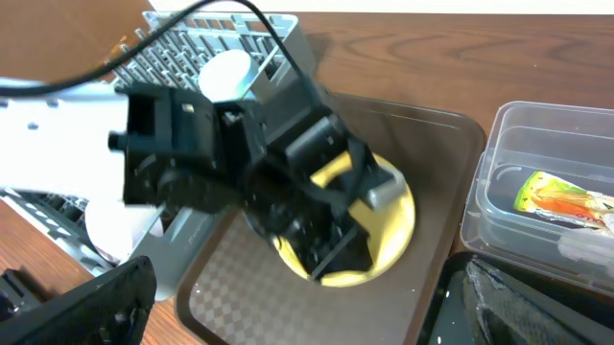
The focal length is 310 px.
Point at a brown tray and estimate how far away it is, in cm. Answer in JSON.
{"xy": [246, 303], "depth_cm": 39.2}
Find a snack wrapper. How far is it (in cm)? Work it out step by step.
Pixel: (551, 197)
Endpoints: (562, 220), (573, 184)
Span in pixels = √((573 − 562)² + (220 − 184)²) = 38 px
Physical span ≈ 3.9 cm
Depth = focal length × physical span ÷ span in pixels = 310 × 3.9 ÷ 38 = 31.8 cm
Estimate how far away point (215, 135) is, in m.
0.213
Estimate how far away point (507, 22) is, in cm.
50.4
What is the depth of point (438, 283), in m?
0.332
